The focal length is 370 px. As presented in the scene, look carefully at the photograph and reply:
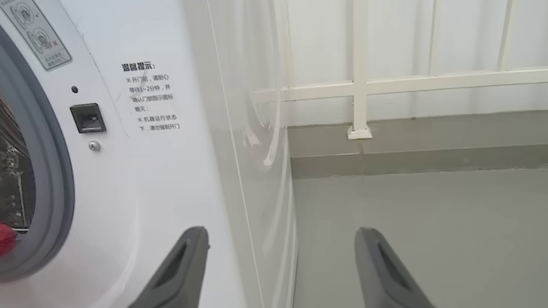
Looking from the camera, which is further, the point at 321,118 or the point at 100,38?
the point at 321,118

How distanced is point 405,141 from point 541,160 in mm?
365

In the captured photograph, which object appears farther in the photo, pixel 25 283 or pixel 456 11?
pixel 456 11

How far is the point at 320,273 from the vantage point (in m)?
0.745

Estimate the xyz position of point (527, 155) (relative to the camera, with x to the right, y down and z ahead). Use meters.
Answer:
(0.698, 0.004, 1.031)

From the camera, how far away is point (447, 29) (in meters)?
1.130

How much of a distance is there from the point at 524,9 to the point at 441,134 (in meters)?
0.397

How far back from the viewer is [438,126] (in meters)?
1.214

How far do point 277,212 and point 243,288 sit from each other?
205 millimetres

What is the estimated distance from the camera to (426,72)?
3.852 feet

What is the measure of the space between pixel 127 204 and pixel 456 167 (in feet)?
3.271

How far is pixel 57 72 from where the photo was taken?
273mm

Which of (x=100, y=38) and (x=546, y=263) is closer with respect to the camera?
(x=100, y=38)

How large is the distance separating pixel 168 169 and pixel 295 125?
1.023 m

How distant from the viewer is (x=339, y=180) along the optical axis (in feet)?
3.616

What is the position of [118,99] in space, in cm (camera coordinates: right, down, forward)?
(-10.4, -3.6, 25.5)

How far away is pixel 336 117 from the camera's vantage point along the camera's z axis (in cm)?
127.6

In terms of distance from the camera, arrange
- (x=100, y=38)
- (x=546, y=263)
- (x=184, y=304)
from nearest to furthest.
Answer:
(x=184, y=304) → (x=100, y=38) → (x=546, y=263)

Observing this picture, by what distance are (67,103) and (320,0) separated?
97.0 cm

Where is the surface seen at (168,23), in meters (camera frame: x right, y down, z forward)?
(-0.063, -0.077, 0.234)

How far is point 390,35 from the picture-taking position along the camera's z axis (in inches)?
45.30

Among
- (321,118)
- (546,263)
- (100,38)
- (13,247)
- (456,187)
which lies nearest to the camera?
(100,38)

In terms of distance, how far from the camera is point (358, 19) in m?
1.055
